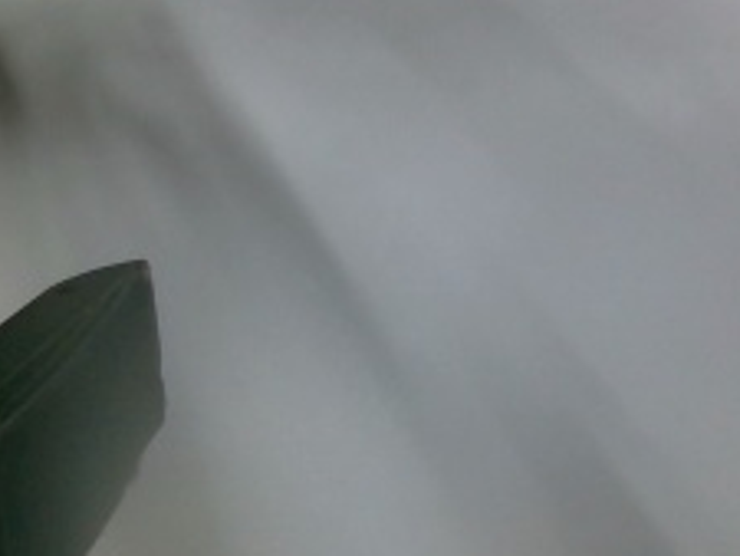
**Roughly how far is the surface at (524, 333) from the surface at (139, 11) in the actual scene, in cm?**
approx. 24.6 cm

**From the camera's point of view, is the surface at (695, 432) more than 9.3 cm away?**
yes

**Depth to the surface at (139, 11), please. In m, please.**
approx. 0.331 m

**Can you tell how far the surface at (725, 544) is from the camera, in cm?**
approx. 14.9 cm

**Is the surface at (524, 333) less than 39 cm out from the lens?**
yes

